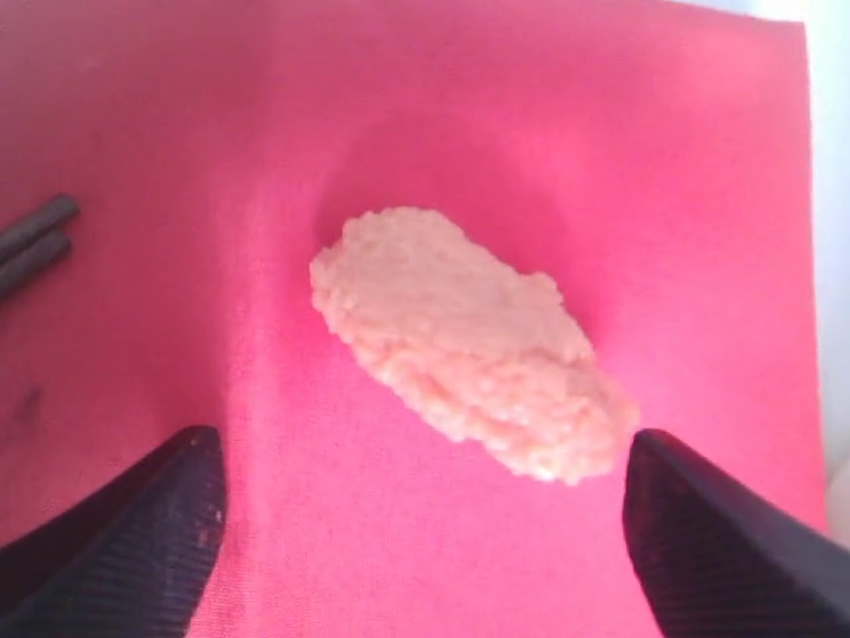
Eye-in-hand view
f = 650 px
The gripper-frame vertical offset from the gripper line to the red cloth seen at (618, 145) comes out to 5 centimetres up.
Looking down the gripper's axis, the fingertips are behind the red cloth by 5 centimetres.
Compared with the fingertips, the red cloth sits off to the side by 5 centimetres to the right.
